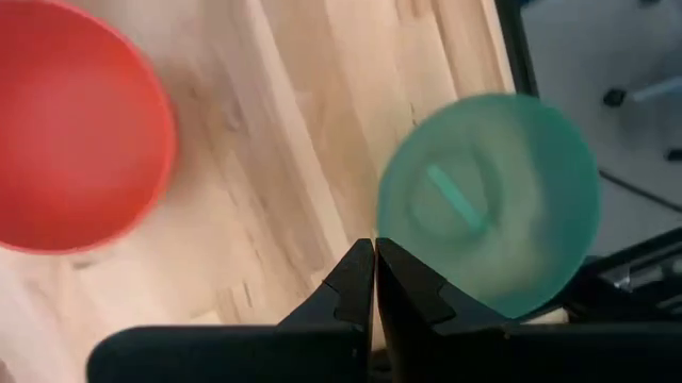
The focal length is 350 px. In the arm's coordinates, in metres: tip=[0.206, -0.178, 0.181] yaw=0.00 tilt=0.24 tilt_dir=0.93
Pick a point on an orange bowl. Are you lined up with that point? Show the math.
Orange bowl: at (88, 138)
Spot straight below the gripper: (323, 183)
Error right in the picture ≈ -0.184 m
Error up in the picture ≈ 0.039 m
Picture right, in the arm's axes = (cos(yaw), sin(yaw)) = (cos(0.00), sin(0.00)) = (1.000, 0.000)
Picture up, in the arm's axes = (-sin(yaw), cos(yaw)) = (0.000, 1.000)
Move = error right · picture right + error up · picture up = -0.184 · (1.000, 0.000) + 0.039 · (0.000, 1.000) = (-0.184, 0.039) m
New position = tip + move = (0.206, -0.178) + (-0.184, 0.039) = (0.022, -0.139) m
Distance to move = √((-0.184)² + 0.039²) = 0.188 m
Lined up (within 0.02 m)? 0.188 ≥ 0.02, so no
